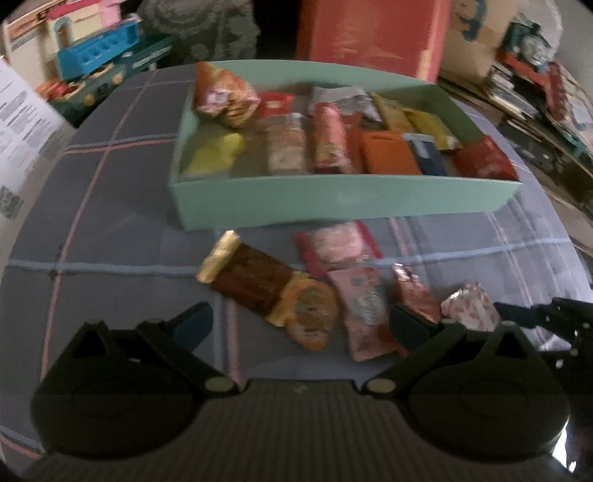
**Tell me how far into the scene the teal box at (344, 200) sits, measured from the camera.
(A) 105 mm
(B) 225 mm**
B

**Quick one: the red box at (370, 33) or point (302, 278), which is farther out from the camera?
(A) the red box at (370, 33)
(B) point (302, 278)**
A

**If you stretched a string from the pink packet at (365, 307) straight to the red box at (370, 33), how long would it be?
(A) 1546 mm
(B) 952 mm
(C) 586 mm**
C

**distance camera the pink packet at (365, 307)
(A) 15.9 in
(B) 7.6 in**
B

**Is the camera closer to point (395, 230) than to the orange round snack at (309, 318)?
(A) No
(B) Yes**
A

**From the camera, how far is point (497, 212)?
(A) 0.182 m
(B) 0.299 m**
B

